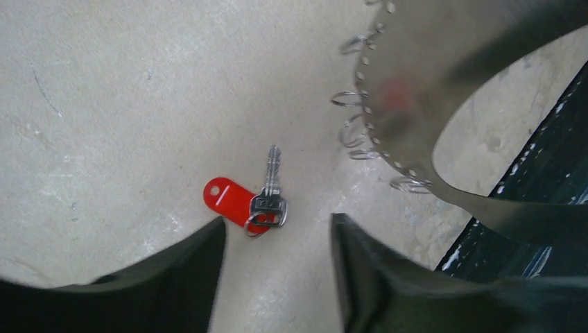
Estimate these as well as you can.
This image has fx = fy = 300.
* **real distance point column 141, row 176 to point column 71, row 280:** 0.072 m
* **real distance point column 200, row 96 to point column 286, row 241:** 0.110 m
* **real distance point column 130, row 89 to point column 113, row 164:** 0.046 m
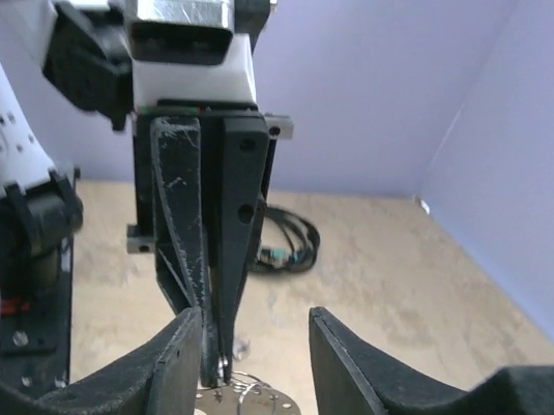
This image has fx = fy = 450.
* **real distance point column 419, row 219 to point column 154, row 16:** 0.857 m
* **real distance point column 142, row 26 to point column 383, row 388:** 0.151 m
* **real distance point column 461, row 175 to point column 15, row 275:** 0.828 m
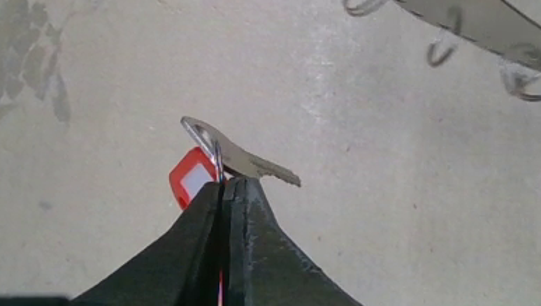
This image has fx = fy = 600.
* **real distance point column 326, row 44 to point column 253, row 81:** 0.044 m
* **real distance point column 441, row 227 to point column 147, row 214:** 0.160 m
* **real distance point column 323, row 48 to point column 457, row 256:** 0.117 m
